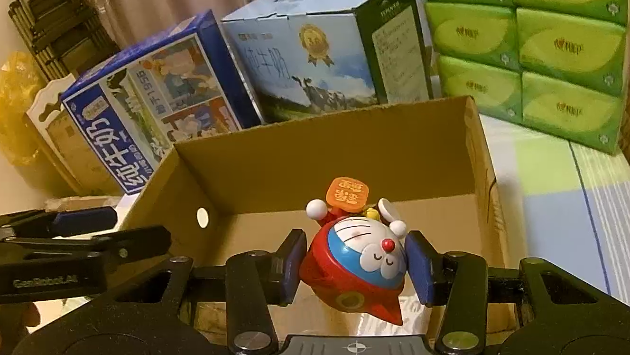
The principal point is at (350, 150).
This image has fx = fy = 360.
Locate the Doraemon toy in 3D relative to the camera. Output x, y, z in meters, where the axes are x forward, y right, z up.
(0.128, 0.000, -0.041)

